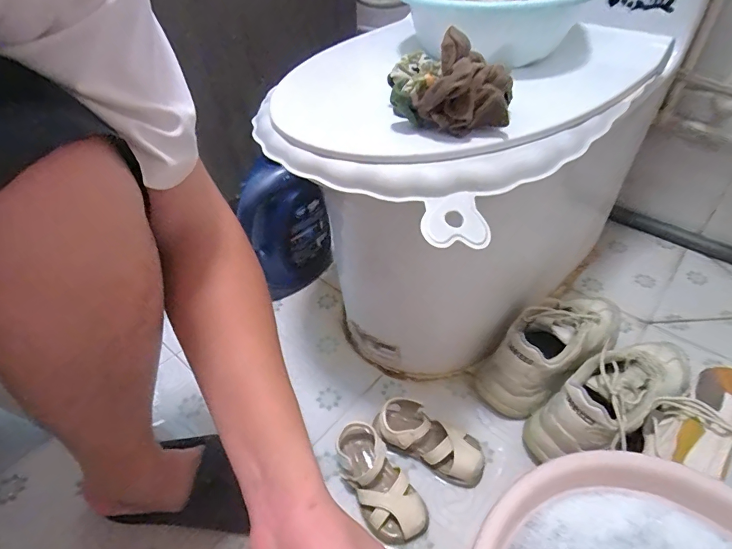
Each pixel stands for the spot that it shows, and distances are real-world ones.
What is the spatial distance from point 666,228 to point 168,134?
1055 mm

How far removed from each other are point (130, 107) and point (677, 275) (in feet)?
3.245

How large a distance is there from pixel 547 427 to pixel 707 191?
27.22 inches

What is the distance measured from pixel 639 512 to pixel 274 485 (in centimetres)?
38.9

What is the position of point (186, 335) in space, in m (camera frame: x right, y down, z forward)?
(-0.151, 0.051, 0.359)

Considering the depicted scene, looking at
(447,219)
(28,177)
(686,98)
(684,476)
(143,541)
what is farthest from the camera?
(686,98)

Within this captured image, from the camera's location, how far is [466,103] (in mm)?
362

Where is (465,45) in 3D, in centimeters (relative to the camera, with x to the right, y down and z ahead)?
(8.6, -19.8, 36.8)

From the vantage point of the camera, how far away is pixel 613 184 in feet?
3.399

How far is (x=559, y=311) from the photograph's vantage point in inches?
25.45

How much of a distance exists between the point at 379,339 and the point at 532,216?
818 millimetres

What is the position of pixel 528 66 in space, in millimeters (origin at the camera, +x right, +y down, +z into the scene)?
(185, -236, 483)

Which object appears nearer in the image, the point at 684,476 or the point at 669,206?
the point at 684,476

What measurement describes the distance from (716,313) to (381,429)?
68.4cm

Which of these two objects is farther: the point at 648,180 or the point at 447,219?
the point at 648,180

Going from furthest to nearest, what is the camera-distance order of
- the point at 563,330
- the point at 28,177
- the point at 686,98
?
the point at 686,98 > the point at 563,330 > the point at 28,177

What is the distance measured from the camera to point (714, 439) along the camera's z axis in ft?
1.725

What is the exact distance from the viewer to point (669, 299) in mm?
826

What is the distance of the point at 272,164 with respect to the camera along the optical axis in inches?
28.82

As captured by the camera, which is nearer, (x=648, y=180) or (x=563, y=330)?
(x=563, y=330)

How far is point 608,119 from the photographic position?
0.437 metres

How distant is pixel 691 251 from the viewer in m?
0.910

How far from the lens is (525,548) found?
421 mm
